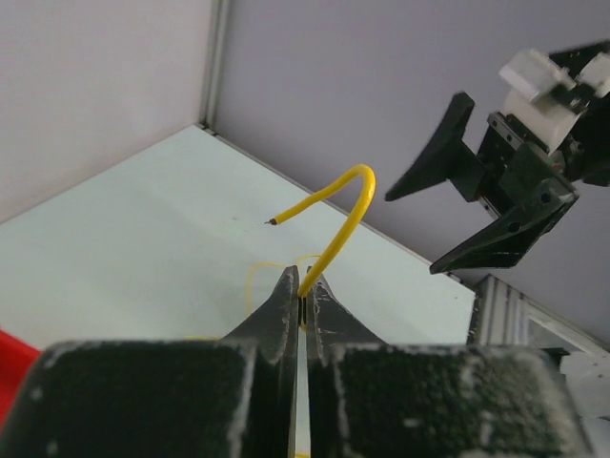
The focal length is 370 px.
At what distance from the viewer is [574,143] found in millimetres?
319

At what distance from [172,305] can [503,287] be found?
0.655 meters

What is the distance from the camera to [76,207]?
0.594m

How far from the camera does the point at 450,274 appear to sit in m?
0.799

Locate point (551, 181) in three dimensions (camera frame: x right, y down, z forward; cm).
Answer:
(18.2, -3.7, 27.6)

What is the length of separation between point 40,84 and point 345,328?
0.581 m

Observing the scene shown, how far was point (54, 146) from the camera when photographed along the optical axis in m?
0.556

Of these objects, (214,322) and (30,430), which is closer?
(30,430)

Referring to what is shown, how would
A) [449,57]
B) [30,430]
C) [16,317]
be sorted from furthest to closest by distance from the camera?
[449,57] > [16,317] > [30,430]

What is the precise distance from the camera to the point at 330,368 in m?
0.039

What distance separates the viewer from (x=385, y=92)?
68.2 cm

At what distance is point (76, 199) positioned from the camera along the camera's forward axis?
604 millimetres

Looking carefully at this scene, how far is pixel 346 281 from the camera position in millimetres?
662

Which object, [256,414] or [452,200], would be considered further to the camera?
[452,200]

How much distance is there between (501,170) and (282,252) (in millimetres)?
399

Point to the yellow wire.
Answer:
(335, 239)

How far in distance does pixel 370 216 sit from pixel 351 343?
2.557ft

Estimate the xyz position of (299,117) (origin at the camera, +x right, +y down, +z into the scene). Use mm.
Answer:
(-18, -241, 788)
